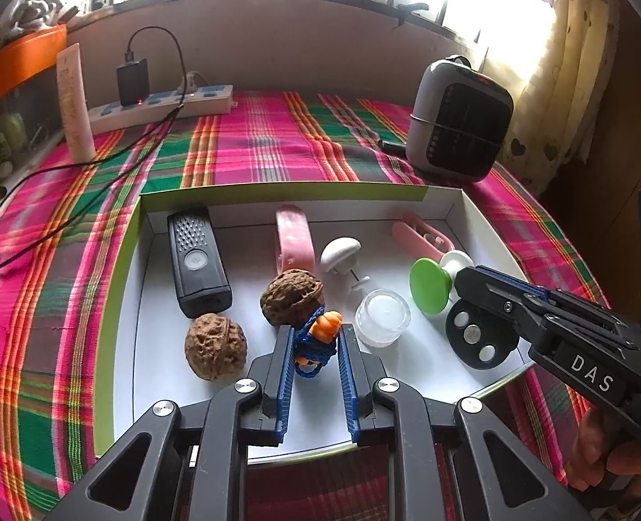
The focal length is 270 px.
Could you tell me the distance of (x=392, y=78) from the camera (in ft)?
1.56

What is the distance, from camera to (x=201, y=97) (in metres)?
0.29

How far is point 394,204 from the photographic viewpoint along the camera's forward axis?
7.56 inches

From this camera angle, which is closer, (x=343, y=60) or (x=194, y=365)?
(x=194, y=365)

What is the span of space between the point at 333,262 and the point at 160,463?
0.12 m

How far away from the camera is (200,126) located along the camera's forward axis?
0.28 metres

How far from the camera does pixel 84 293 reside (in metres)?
0.12

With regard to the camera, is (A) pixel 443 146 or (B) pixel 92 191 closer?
(B) pixel 92 191

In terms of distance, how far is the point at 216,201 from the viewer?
0.16 m

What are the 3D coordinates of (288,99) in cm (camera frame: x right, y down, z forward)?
(-5.1, -25.8, 38.1)

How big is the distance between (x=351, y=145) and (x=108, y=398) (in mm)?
299

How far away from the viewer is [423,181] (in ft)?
0.87

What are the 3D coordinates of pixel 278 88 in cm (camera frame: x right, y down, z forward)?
(-7.8, -33.0, 44.2)

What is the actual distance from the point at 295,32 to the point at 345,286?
1.585 feet

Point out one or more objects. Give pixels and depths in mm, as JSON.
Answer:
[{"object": "blue-orange charm", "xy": [318, 337], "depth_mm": 110}, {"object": "box", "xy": [484, 223], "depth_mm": 178}, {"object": "black disc", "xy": [480, 338], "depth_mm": 126}]

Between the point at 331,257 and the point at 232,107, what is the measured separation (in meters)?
0.32

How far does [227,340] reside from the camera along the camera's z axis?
105 mm

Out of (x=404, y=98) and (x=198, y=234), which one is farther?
(x=404, y=98)
